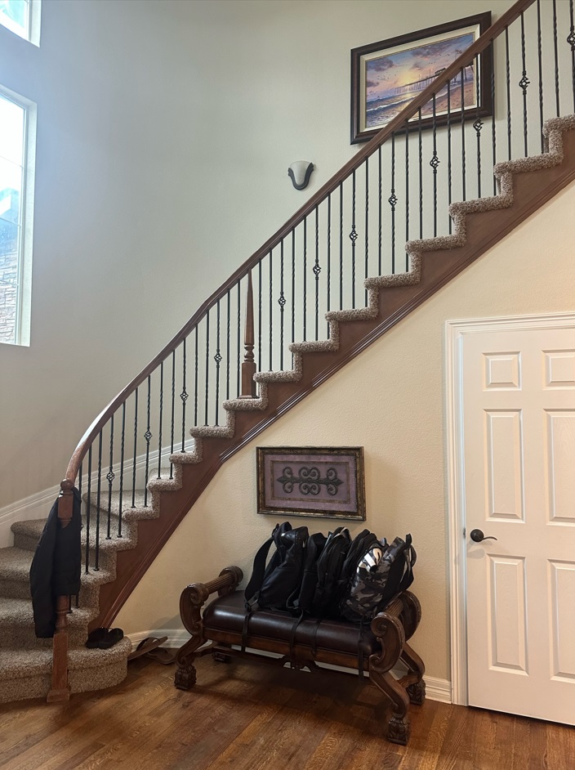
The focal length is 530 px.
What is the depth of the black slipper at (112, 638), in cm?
311.9
